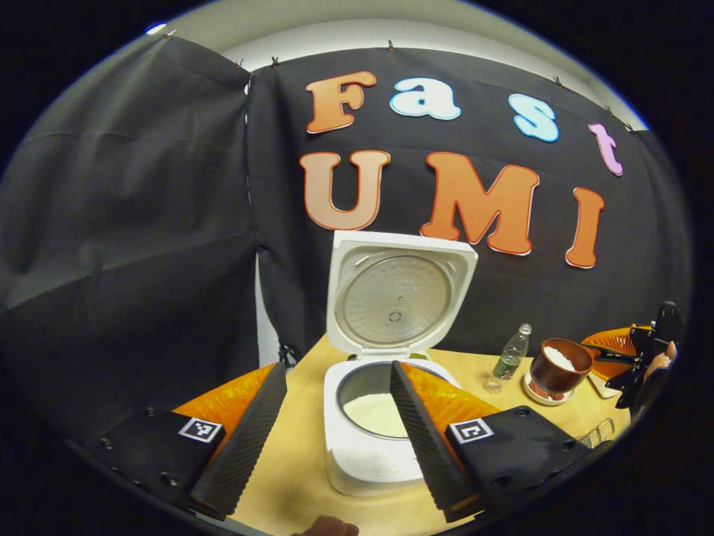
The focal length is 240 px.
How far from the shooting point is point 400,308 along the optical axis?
406 millimetres

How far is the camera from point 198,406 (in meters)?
0.075

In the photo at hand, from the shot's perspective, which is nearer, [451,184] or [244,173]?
[451,184]

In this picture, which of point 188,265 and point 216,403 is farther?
point 188,265

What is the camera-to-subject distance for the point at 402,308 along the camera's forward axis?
0.406 m

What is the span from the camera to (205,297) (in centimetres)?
66.8

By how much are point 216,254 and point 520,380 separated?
109.3 centimetres

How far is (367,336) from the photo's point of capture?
431 mm

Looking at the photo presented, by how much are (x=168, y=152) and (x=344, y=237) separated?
63.5 cm

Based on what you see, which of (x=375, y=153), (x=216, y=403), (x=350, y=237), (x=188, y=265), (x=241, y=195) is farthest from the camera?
(x=241, y=195)

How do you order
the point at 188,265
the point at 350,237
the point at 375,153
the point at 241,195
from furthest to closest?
the point at 241,195
the point at 375,153
the point at 188,265
the point at 350,237

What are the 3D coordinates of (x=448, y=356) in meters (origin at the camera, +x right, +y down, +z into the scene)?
(0.311, 0.327, 0.702)

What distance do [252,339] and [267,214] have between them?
656 mm

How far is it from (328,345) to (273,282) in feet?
1.345

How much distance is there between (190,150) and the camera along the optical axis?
0.528 meters

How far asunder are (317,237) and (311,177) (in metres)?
0.251

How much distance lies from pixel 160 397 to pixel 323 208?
0.942 meters

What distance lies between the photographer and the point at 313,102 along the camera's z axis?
686 millimetres

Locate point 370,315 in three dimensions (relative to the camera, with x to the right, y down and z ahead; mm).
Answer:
(25, 93, 407)

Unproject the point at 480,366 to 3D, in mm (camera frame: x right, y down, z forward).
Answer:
(402, 352, 630)

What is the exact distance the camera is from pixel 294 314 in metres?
1.020

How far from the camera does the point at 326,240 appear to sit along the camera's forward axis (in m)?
0.833

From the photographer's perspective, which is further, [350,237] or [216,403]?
[350,237]
